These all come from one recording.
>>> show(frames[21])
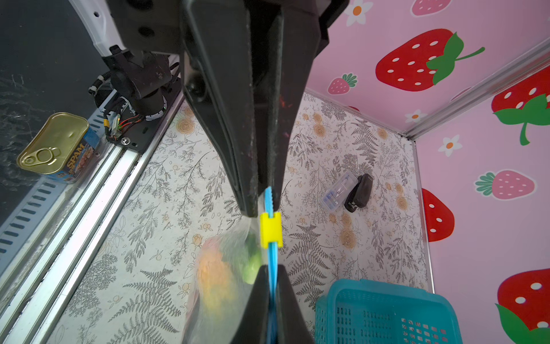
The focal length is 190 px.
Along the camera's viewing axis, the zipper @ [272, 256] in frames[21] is 0.08 m out.
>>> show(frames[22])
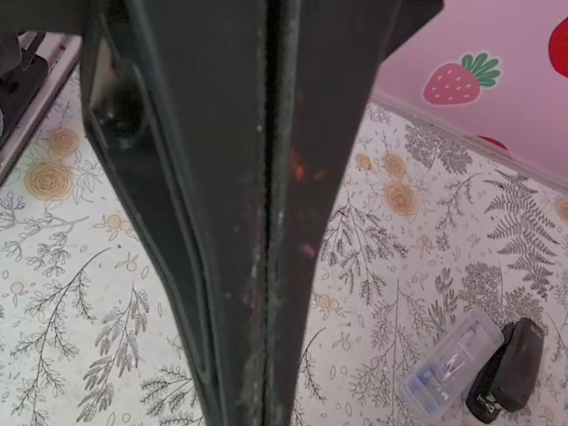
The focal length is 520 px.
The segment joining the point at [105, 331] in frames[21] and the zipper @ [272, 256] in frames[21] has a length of 0.37 m.
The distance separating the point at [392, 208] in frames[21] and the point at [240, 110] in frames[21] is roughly 0.59 m.
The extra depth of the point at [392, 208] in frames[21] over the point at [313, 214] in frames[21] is 0.08 m.
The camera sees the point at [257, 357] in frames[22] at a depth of 0.08 m.
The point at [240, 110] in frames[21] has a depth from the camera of 0.07 m.
